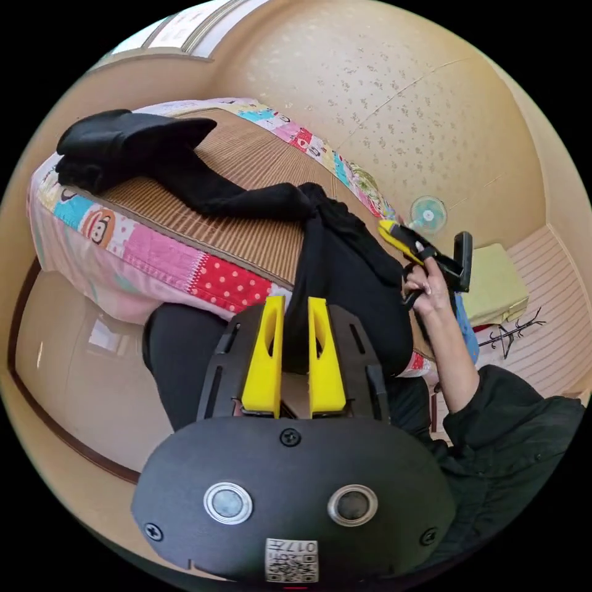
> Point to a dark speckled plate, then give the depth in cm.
There isn't a dark speckled plate in this view.
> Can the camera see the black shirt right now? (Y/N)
Y.
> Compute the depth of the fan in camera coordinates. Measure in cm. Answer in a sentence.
The camera sees the fan at a depth of 126.4 cm.
